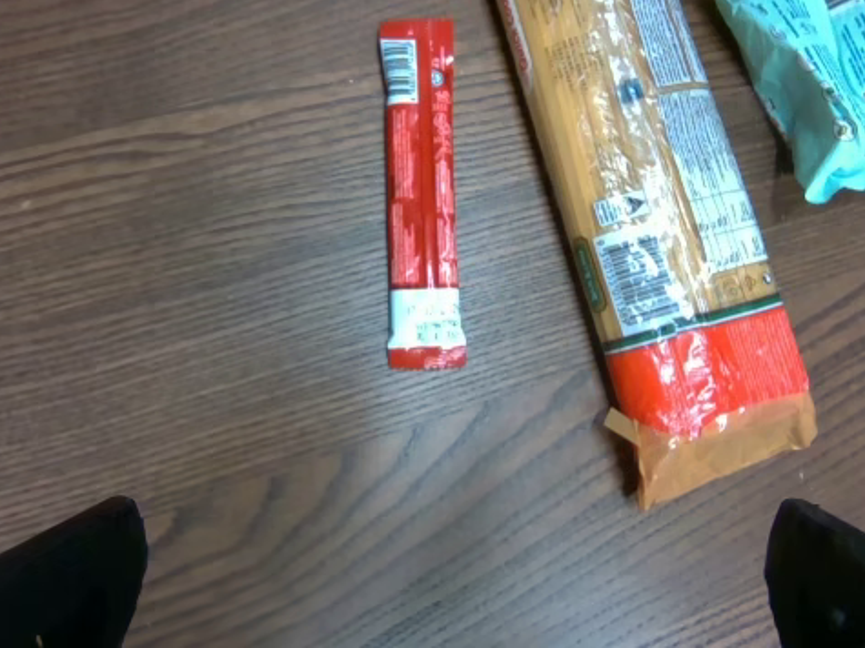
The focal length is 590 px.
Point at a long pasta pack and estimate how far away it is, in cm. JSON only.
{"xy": [707, 372], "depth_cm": 24.5}
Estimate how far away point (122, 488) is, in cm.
23.4
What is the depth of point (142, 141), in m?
0.251
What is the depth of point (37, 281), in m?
0.238
